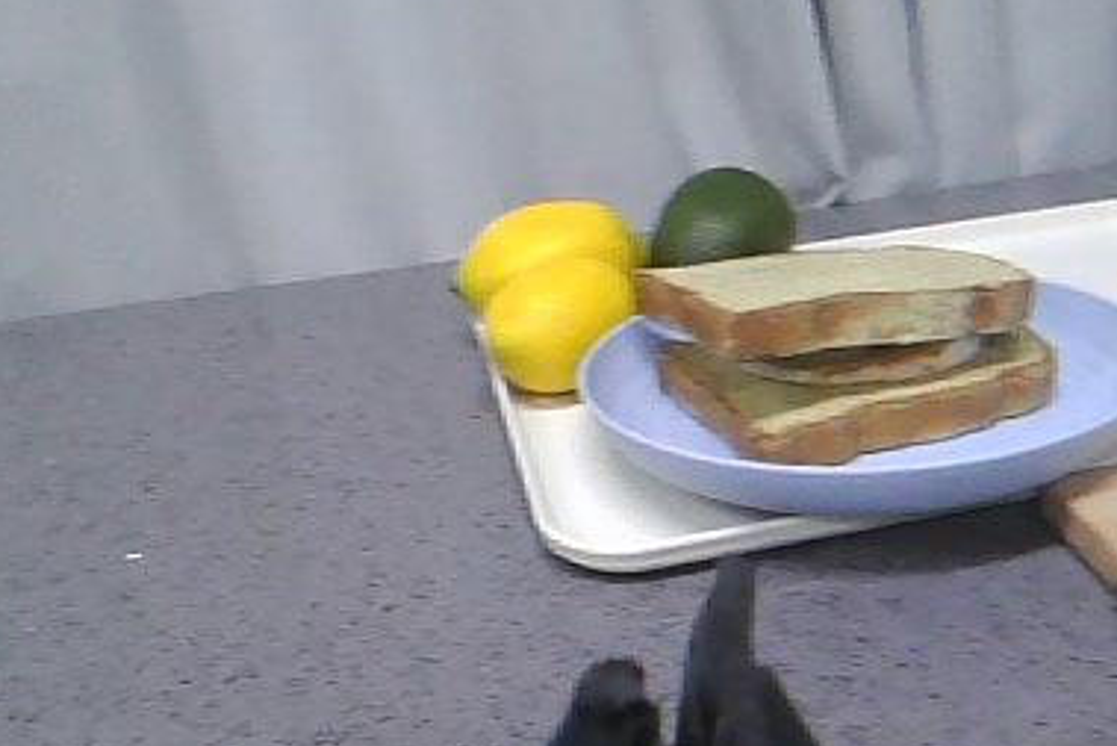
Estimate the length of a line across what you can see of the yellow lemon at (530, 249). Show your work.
Actual size ≈ 8.0 cm
Opposite edges: (459, 269), (627, 223)
Size in pixels = √((627 - 459)² + (269 - 223)²) = 174 px
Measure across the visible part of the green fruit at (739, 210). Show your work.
Actual size ≈ 6.3 cm
Opposite edges: (659, 221), (791, 204)
Size in pixels = √((791 - 659)² + (221 - 204)²) = 133 px
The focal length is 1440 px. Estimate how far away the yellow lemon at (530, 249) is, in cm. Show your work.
Depth = focal length · actual size / size in pixels = 1440 · 8.0 / 174 = 66.2 cm
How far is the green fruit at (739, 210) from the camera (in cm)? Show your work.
Depth = focal length · actual size / size in pixels = 1440 · 6.3 / 133 = 68.2 cm
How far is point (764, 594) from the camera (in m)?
0.483
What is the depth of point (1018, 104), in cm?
85.4
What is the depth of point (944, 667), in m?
0.441
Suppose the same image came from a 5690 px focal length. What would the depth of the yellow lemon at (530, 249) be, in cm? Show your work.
Depth = focal length · actual size / size in pixels = 5690 · 8.0 / 174 = 261.6 cm
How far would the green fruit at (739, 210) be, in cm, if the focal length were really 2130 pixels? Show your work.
Depth = focal length · actual size / size in pixels = 2130 · 6.3 / 133 = 100.9 cm
